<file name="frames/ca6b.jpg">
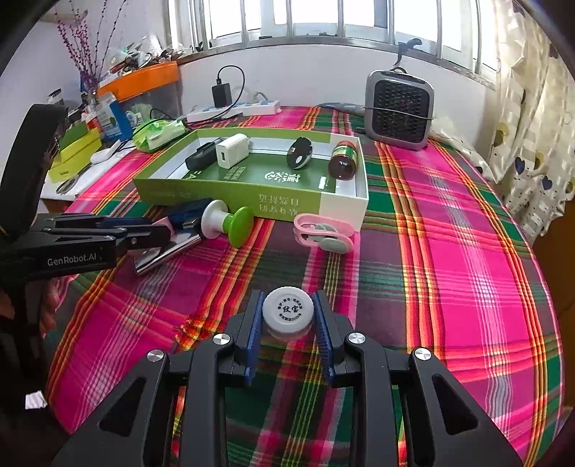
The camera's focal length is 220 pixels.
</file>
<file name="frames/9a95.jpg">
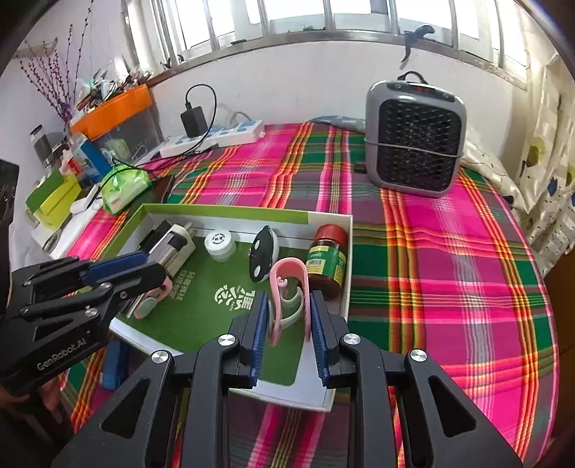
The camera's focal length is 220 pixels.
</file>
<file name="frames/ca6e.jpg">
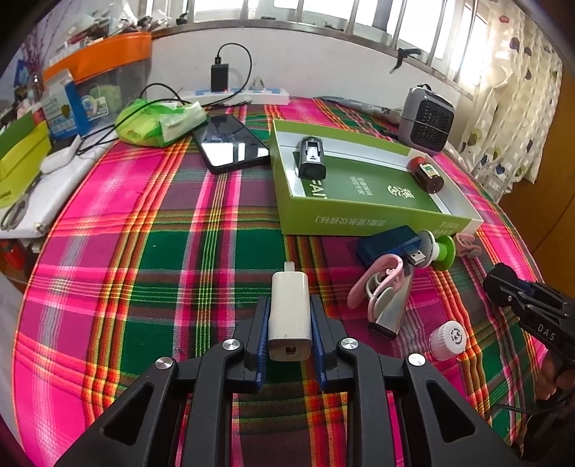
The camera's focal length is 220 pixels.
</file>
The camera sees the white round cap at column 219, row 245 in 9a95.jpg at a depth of 19 centimetres.
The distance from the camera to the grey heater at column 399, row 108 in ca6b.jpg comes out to 27 centimetres.
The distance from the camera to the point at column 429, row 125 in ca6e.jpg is 31 centimetres.
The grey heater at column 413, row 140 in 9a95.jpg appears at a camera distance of 19 centimetres.
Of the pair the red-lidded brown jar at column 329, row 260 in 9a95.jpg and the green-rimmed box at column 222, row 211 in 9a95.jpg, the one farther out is the green-rimmed box.
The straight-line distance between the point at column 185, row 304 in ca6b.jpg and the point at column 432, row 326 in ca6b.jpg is 17 centimetres.
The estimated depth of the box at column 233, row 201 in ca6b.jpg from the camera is 19 centimetres.
